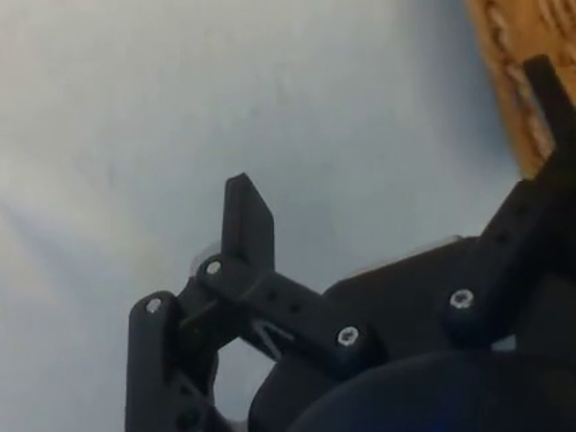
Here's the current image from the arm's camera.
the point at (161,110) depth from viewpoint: 0.392 metres
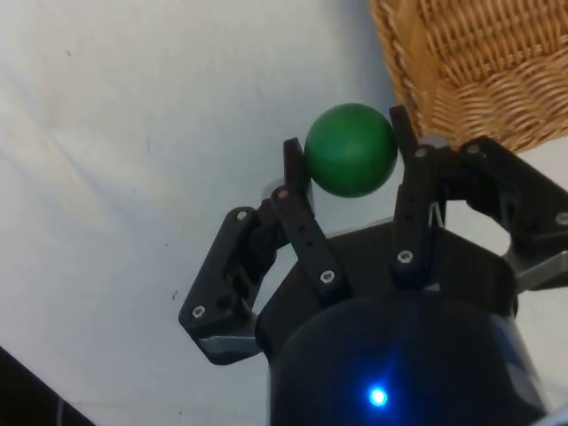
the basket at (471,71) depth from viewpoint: 0.356 metres
